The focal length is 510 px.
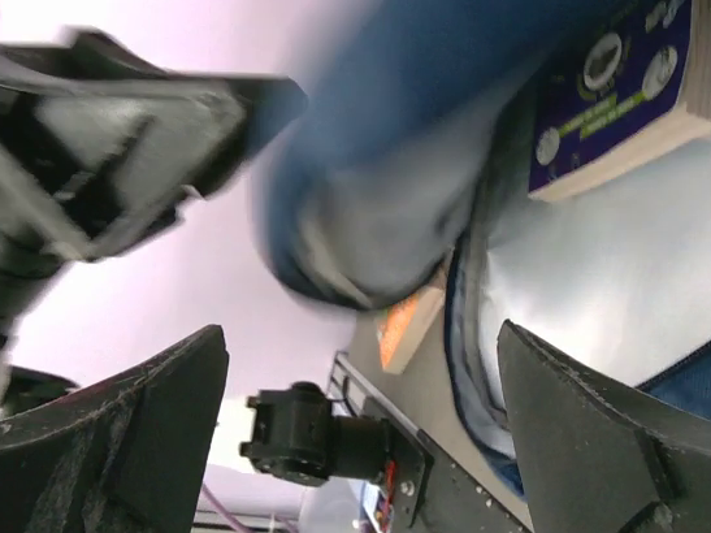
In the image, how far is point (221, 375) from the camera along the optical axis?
14.3cm

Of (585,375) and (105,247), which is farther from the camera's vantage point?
(105,247)

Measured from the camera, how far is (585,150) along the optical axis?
0.829ft

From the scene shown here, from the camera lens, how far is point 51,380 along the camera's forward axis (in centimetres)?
52.3

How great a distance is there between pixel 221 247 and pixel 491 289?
1.792ft

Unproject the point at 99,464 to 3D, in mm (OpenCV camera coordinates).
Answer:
(-39, 30, 79)

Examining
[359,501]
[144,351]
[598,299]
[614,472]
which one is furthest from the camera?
[144,351]

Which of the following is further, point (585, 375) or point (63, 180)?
point (63, 180)

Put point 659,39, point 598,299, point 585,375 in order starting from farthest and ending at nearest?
point 598,299 → point 659,39 → point 585,375

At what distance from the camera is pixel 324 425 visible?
508 mm

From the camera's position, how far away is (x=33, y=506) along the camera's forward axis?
2.51 inches

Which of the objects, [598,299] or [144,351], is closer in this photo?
[598,299]

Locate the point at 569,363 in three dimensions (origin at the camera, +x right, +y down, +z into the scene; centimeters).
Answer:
(4.7, 2.1, 10.9)

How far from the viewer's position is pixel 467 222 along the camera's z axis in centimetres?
36.2

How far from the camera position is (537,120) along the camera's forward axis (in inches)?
11.95

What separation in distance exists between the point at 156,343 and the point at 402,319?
0.427 m

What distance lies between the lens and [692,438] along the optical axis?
0.070 m

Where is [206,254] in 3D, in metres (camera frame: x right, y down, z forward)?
(-0.228, -0.019, 0.789)

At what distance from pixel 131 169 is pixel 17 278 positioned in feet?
0.370

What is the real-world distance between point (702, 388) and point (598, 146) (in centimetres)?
12.0

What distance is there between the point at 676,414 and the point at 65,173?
212mm

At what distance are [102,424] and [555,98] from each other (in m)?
0.288

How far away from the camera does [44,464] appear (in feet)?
0.216
